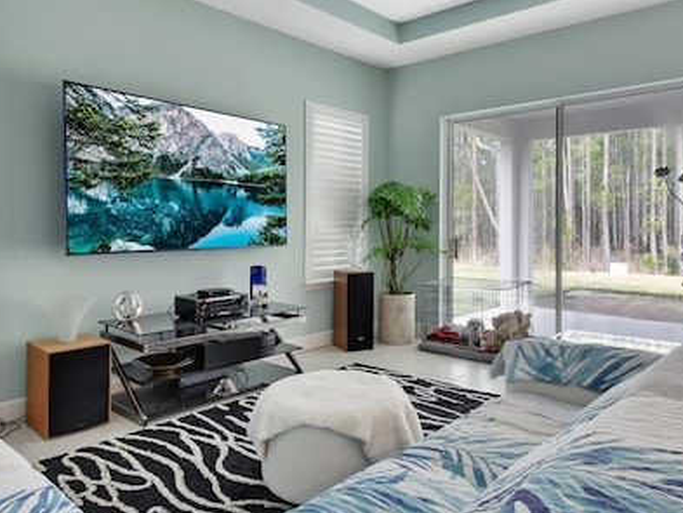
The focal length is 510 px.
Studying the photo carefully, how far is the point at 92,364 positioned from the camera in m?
2.98

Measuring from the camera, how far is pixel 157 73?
12.0ft

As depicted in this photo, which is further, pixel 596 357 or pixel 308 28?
pixel 308 28

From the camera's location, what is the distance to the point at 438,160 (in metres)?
5.15

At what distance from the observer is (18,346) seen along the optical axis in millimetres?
3086

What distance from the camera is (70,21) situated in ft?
10.7

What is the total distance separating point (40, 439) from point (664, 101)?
15.6 feet

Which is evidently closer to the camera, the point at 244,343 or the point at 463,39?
the point at 244,343

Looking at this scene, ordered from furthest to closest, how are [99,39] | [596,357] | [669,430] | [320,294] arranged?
[320,294]
[99,39]
[596,357]
[669,430]

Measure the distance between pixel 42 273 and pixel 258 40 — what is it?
96.8 inches

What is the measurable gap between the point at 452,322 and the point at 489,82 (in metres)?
2.29

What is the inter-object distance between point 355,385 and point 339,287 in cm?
249

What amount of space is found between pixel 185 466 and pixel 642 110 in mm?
4058

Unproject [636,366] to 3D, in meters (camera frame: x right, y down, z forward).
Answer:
(1.14, 0.42, 1.92)

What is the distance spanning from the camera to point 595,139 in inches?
164

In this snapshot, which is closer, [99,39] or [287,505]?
[287,505]

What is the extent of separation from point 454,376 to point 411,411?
1784 mm

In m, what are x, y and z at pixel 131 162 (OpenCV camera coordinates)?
(-1.33, -0.60, 3.32)

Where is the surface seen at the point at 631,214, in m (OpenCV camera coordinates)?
(2.33, -0.33, 4.00)

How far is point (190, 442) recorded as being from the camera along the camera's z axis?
107 inches

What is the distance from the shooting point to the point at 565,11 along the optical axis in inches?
155

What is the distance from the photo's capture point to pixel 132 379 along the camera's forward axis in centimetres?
324

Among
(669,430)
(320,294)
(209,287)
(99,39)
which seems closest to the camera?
(669,430)
